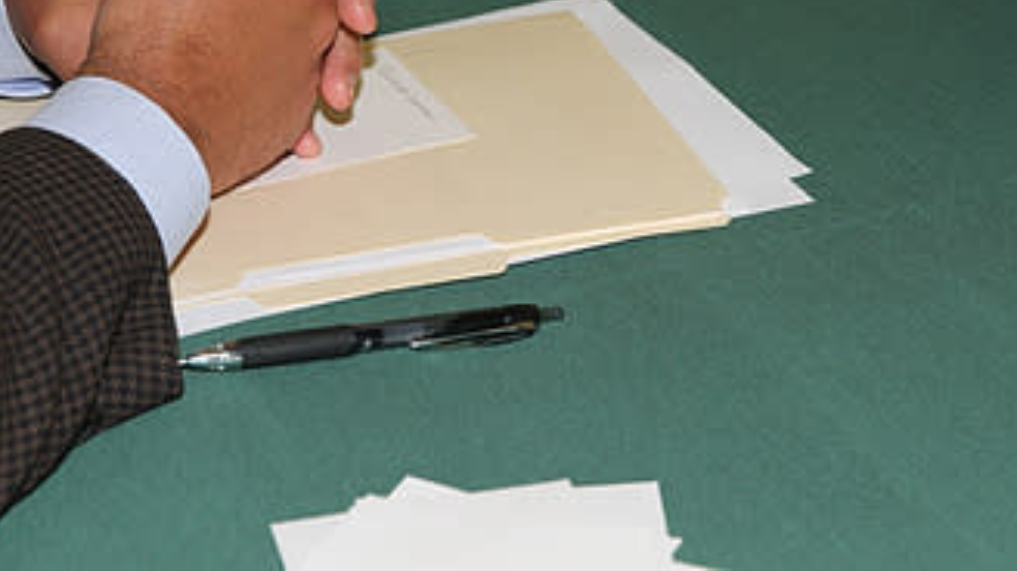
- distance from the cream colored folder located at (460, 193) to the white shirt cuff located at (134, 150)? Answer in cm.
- I get 12.2cm.
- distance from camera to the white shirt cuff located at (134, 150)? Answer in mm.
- Approximately 870mm.
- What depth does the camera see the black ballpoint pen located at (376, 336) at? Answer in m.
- It's about 0.855m away.
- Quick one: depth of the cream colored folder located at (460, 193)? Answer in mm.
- Somewhere near 926mm.
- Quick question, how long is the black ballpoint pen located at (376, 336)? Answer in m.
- I make the black ballpoint pen located at (376, 336) about 0.129m.
